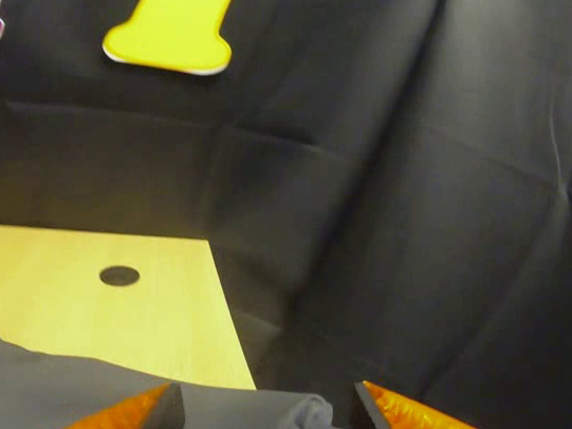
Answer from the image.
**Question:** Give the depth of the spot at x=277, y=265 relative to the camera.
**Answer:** roughly 53.8 centimetres

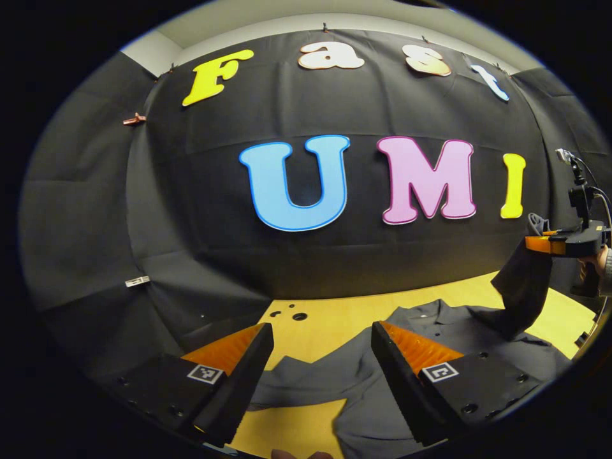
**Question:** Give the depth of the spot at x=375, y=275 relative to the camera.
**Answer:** roughly 68.0 centimetres

